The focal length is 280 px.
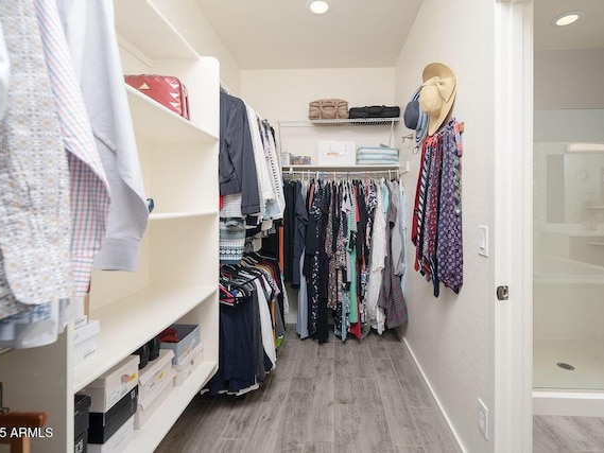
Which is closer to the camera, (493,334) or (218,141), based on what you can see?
(493,334)

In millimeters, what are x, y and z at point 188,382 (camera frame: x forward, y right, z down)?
(1346, -537, 743)

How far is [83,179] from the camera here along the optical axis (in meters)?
0.51

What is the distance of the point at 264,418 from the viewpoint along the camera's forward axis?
5.17 feet

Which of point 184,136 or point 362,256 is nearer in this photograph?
point 184,136

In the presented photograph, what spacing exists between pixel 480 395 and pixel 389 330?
154 cm

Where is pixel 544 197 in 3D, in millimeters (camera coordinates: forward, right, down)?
(2199, 1999, -236)

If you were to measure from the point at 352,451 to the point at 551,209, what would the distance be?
236cm

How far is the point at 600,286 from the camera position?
2.16m

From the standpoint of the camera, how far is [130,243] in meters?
0.63

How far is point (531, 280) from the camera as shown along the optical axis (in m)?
1.02

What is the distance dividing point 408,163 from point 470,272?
4.24 feet

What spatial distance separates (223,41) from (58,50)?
2334 millimetres

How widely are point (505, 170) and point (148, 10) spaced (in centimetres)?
143

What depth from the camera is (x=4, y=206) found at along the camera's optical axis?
38cm

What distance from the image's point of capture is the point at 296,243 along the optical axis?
2.40 m

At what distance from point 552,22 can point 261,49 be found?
7.45ft

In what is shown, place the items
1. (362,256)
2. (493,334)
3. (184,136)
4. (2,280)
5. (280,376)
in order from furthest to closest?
1. (362,256)
2. (280,376)
3. (184,136)
4. (493,334)
5. (2,280)

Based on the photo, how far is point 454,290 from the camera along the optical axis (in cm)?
131

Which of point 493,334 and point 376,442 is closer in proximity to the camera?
point 493,334

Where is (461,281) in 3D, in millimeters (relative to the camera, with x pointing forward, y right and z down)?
(1264, 746, 258)

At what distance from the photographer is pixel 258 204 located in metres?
1.48

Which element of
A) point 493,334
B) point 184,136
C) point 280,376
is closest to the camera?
point 493,334
